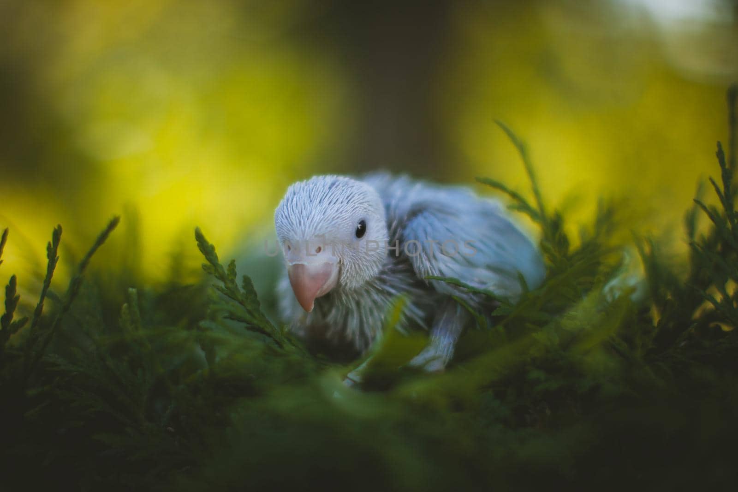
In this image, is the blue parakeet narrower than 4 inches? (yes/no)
Yes.
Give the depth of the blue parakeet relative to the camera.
Roughly 7.5 inches.
